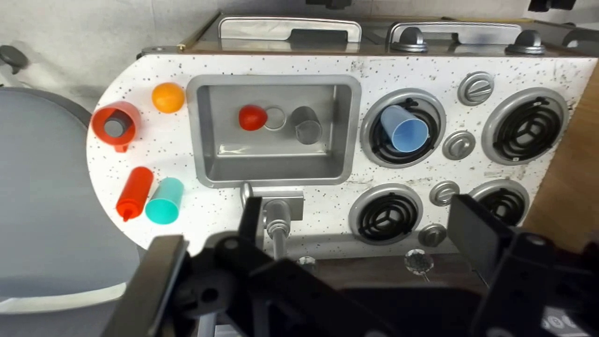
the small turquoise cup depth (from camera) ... 49 cm
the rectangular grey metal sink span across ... 25 cm
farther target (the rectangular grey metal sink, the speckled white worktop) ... The speckled white worktop
